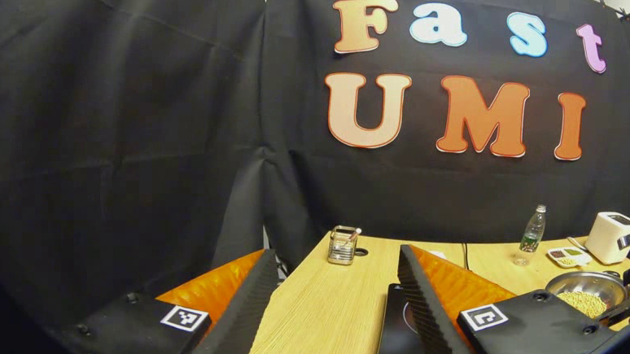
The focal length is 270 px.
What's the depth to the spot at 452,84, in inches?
Looks like 31.3 in.
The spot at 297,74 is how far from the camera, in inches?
Looks like 38.8 in.
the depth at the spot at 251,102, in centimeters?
Looks like 97.2 cm.
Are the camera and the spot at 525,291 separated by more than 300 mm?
yes
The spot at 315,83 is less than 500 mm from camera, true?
no
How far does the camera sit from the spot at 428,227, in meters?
I'd say 0.940 m.
